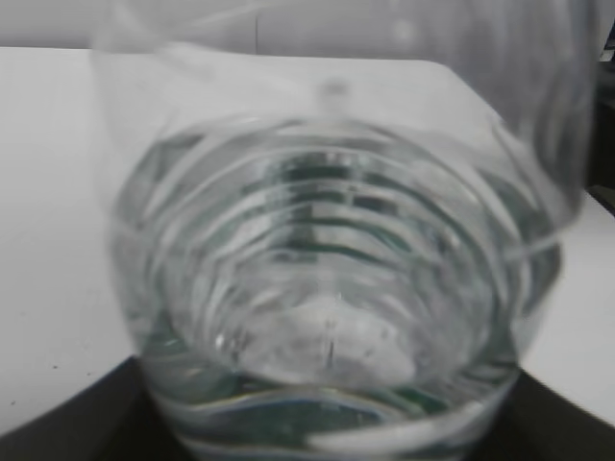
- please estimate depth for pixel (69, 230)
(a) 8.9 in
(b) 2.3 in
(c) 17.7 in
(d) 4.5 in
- (a)
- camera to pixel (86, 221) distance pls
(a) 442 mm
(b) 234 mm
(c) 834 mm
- (b)
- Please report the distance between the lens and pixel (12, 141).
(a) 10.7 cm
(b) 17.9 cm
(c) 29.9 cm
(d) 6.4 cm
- (c)
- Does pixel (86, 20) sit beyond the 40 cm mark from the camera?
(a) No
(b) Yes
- (b)
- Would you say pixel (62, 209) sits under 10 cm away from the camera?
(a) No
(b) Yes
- (a)
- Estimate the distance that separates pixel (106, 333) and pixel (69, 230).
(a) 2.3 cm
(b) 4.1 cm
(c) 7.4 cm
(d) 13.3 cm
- (c)
